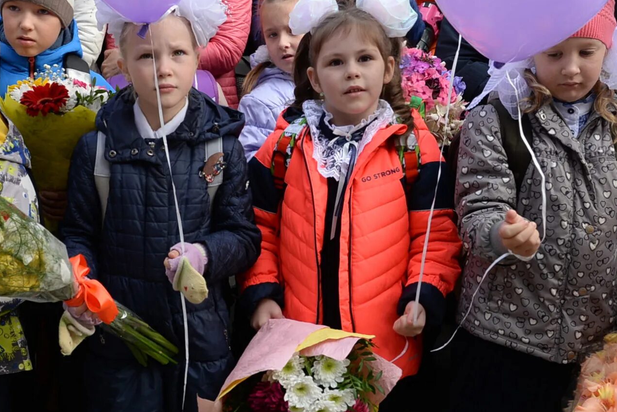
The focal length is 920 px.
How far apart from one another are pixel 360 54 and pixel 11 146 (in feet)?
3.52

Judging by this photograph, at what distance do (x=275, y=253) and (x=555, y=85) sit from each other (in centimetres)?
97

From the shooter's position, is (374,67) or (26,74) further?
(26,74)

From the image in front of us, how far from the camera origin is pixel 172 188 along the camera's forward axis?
8.70 ft

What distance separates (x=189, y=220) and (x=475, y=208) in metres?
0.83

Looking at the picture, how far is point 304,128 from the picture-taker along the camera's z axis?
2.86m

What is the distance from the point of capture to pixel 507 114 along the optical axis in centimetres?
273

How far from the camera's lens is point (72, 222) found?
277cm

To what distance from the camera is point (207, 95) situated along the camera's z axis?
10.00ft

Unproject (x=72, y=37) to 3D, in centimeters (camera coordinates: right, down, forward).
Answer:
(-89, -63, 340)

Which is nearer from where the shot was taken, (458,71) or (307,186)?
(307,186)

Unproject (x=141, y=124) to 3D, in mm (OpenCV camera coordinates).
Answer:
(-508, -249, 2756)

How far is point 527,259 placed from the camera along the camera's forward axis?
8.62ft

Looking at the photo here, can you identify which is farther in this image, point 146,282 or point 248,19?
point 248,19

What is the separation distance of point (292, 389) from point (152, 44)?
1.09 m

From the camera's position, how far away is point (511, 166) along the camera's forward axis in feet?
8.89

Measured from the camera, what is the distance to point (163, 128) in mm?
2643

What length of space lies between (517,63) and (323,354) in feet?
3.52

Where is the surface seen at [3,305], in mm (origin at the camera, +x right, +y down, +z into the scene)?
(-887, 290, 2596)

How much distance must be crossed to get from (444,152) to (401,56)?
1.17 ft

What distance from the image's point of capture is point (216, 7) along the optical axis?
2875mm
